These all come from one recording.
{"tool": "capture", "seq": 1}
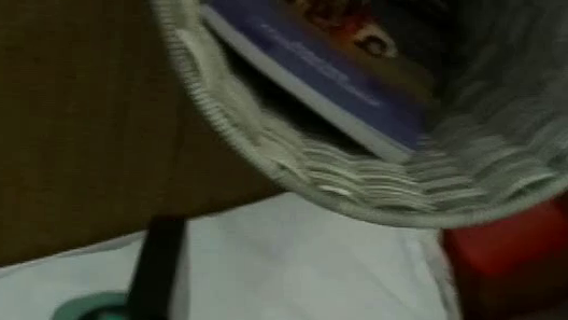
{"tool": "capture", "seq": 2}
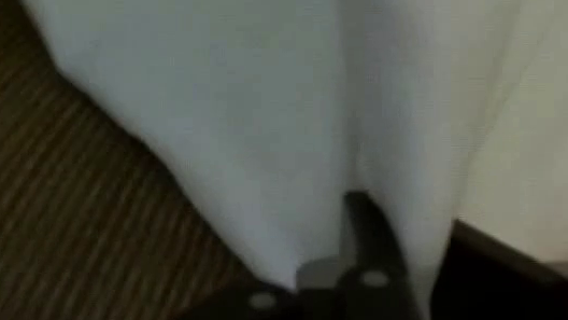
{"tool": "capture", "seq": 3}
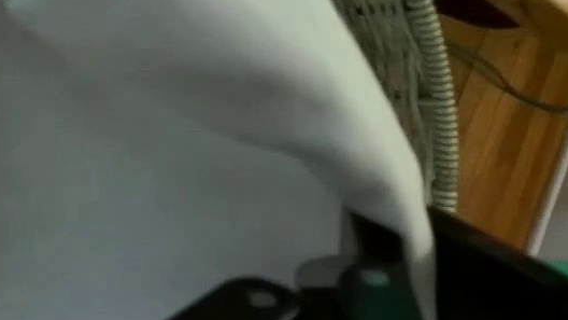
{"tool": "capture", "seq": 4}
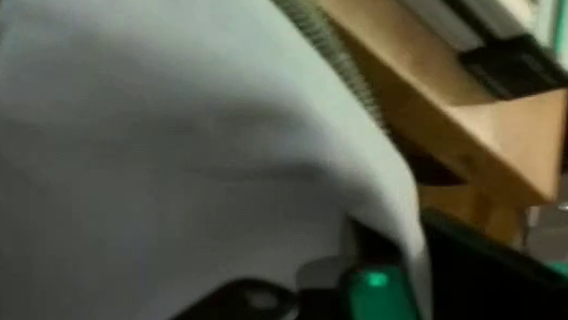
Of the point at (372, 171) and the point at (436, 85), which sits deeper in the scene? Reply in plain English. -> Depth comparison of the point at (372, 171) and the point at (436, 85): the farther is the point at (436, 85).
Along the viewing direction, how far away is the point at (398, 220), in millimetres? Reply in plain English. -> The point at (398, 220) appears at a camera distance of 146 mm.
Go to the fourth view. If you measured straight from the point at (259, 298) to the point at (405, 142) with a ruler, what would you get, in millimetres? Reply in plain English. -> As the crow flies, the point at (259, 298) to the point at (405, 142) is 284 mm.
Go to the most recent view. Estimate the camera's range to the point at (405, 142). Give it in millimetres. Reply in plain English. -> The estimated depth of the point at (405, 142) from the camera is 394 mm.
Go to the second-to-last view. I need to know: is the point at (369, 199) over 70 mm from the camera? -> yes
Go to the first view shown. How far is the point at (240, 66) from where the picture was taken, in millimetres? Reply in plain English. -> The point at (240, 66) has a depth from the camera of 496 mm.
